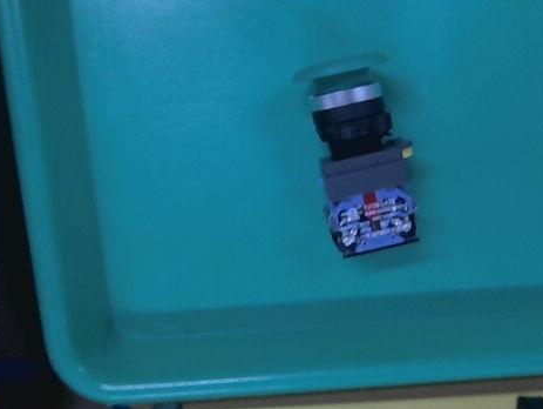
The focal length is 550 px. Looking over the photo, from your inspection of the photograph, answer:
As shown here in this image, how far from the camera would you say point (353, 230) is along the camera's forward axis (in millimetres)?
217

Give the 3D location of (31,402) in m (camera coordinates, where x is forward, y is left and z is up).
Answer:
(0.262, 0.113, -0.093)

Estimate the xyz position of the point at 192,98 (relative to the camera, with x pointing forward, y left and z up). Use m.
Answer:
(0.239, 0.034, 0.046)

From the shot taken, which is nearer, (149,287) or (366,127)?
(366,127)

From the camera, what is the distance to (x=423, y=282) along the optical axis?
24.2cm

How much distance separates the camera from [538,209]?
23.5 cm

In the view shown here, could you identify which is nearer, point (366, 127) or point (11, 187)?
point (366, 127)

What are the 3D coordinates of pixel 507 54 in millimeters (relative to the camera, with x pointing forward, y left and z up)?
(227, -100, 64)

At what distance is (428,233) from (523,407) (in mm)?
112

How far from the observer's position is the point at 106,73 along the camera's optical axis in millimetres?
240

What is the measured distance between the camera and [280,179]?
0.792 feet

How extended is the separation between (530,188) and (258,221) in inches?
4.77

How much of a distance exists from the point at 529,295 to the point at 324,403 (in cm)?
10.5

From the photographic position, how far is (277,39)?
234 millimetres

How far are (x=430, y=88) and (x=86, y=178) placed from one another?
0.506 feet

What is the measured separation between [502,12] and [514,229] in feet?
0.306

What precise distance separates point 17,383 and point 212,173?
0.135 meters

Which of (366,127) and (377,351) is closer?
(366,127)

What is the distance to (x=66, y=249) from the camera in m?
0.233

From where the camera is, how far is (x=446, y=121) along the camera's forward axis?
0.233m

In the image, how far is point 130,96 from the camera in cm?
24.0
